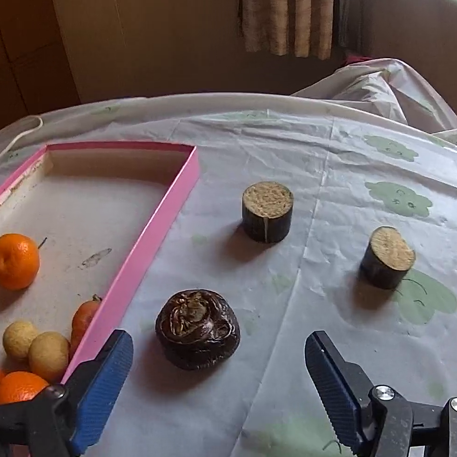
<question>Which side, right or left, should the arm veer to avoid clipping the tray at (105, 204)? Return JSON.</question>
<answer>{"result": "right"}</answer>
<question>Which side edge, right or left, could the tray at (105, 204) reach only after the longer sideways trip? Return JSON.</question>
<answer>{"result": "right"}</answer>
